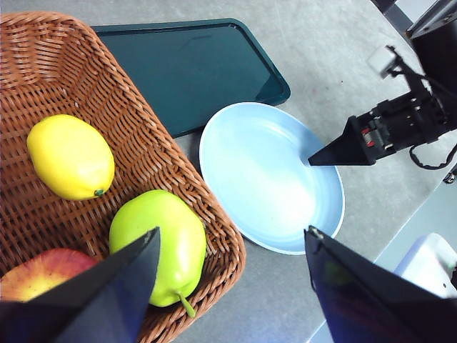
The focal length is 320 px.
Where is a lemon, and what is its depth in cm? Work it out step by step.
Location: (70, 158)
Opposite edges: (44, 118), (97, 197)
Size in the image = √((97 − 44)² + (197 − 118)²) = 95 px
True size ≈ 7.5 cm
Distance = focal length × true size / size in the image = 320 × 7.5 / 95 = 25.3 cm
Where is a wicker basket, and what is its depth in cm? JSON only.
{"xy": [50, 64], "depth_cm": 32.0}
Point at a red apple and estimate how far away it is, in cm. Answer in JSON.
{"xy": [39, 274], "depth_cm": 19.0}
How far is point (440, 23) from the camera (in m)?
0.29
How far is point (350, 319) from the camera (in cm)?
6.8
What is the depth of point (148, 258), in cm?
9.3
